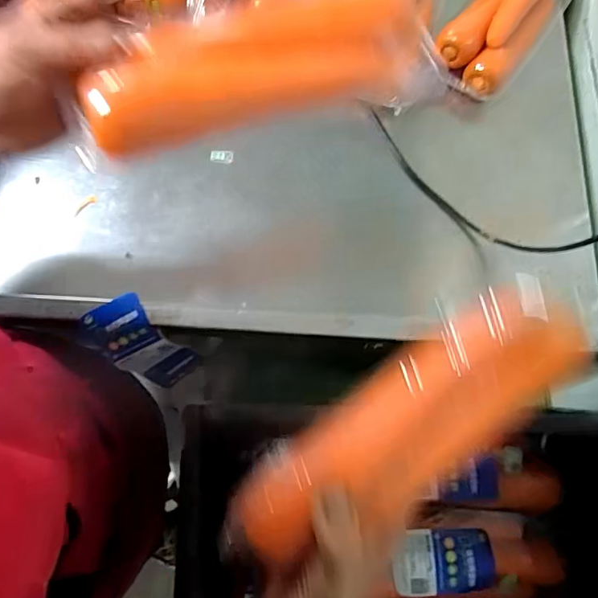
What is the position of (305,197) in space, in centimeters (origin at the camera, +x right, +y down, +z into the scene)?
(0.7, -11.3, 51.8)

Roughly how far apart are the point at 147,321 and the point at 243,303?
9.5 cm

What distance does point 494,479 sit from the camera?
515 millimetres

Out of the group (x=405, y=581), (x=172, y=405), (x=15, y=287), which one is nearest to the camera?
(x=15, y=287)

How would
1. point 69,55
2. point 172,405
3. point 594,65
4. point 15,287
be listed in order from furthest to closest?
point 172,405 > point 594,65 > point 15,287 > point 69,55

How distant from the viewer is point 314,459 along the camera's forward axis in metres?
0.26

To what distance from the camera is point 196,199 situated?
0.51m

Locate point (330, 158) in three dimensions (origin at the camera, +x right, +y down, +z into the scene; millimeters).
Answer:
(35, -157, 522)

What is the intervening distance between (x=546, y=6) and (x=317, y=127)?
0.30 meters

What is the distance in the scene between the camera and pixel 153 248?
500 millimetres

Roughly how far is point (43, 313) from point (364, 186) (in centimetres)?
35.4

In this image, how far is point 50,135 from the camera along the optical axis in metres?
0.27

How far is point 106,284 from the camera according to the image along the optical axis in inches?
18.80

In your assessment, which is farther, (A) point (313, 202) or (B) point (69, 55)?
(A) point (313, 202)

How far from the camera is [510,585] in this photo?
1.697ft

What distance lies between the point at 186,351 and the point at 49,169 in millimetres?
259

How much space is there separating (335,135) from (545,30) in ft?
0.89

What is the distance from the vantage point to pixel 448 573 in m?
0.50

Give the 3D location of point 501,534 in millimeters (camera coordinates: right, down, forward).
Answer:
(206, 239, 525)

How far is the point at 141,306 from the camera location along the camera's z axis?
442 mm

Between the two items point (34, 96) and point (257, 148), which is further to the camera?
point (257, 148)

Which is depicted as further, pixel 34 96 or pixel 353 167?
pixel 353 167

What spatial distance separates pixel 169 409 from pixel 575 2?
1.04m
